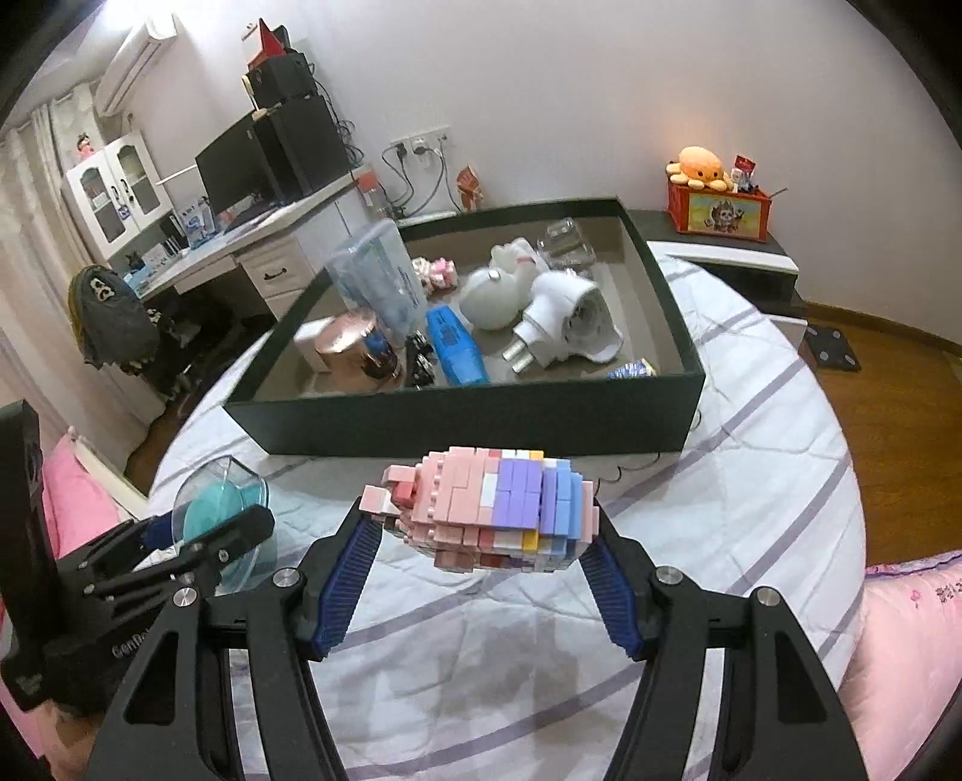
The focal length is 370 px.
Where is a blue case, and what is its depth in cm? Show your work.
Pixel: (459, 356)
Endpoints: (437, 355), (473, 340)
Size in pixels = √((473 − 437)² + (355 − 340)²) = 39 px
Actual size ≈ 2.5 cm
Distance = focal length × actual size ÷ size in pixels = 370 × 2.5 ÷ 39 = 23.7 cm
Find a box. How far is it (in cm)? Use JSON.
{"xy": [736, 215], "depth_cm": 78.7}
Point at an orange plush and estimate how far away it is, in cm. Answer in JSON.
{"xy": [696, 169], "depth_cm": 74.9}
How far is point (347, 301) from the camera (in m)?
0.25
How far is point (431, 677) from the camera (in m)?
0.13
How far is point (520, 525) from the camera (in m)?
0.08
